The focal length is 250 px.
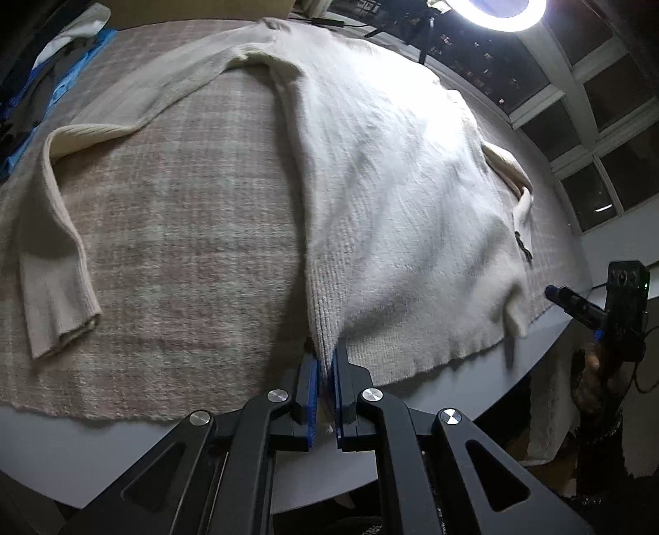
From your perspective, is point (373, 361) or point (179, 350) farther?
point (373, 361)

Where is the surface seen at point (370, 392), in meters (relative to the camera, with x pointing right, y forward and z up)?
(0.016, 0.083, -0.040)

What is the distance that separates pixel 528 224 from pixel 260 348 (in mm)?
494

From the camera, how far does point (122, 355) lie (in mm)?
102

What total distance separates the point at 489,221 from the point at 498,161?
19.2cm

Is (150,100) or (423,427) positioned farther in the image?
(150,100)

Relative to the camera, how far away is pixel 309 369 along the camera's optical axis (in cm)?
10.2

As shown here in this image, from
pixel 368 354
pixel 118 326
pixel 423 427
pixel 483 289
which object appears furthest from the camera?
pixel 483 289

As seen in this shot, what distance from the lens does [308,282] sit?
0.15 metres

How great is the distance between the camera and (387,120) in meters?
0.23

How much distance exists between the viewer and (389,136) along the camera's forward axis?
0.23 metres

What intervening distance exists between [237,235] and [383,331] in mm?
117

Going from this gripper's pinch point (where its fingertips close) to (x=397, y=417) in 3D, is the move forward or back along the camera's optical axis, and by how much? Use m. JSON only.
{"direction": "back", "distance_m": 0.061}

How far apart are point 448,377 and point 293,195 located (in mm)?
194

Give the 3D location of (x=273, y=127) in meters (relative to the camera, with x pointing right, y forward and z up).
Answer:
(-0.044, 0.183, 0.128)

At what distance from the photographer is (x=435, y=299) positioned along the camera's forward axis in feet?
0.66

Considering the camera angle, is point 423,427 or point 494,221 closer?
point 423,427

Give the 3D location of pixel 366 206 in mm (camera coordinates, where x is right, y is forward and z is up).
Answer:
(31, 188, 56)

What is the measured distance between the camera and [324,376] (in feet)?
0.37

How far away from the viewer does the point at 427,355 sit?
0.18 meters

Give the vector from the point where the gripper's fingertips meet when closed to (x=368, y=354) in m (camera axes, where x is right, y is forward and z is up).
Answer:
(0.028, 0.031, -0.016)

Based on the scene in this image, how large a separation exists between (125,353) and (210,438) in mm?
87

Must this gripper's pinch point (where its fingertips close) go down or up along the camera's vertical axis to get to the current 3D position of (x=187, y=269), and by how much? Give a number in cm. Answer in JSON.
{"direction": "up", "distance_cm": 4.0}

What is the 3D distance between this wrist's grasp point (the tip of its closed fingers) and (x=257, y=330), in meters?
0.04

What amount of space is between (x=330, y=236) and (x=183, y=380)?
0.13m

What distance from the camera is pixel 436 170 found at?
0.816 feet

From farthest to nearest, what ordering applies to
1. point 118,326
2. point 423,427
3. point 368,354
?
point 368,354, point 118,326, point 423,427
